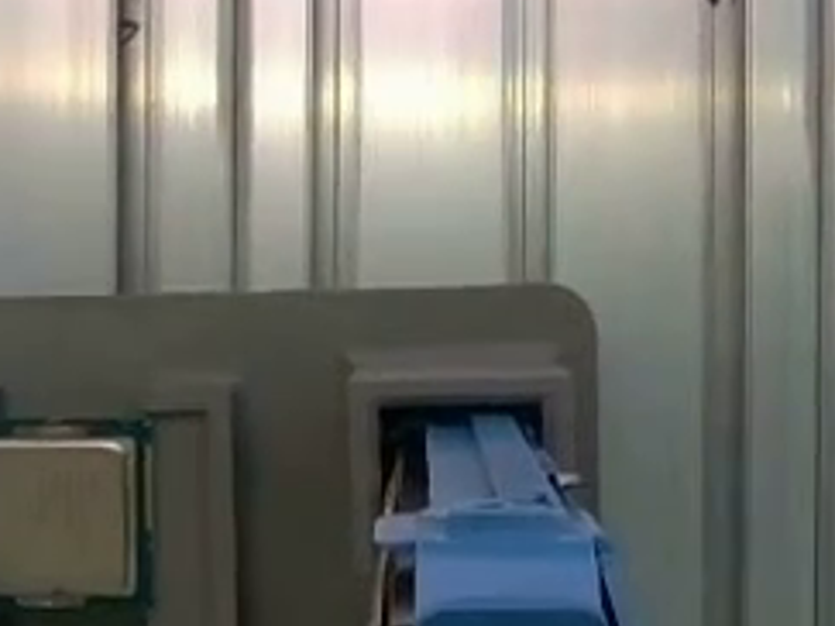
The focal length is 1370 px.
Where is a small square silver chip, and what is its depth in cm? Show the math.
Pixel: (49, 490)
Edges: (51, 428), (51, 603)
Span in pixels = 603 - 428 = 175 px
Physical span ≈ 3.3 cm
Depth = focal length * physical span / span in pixels = 1370 * 3.3 / 175 = 25.8 cm
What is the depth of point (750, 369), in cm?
27.8
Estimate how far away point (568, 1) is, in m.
0.278
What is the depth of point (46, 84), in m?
0.277
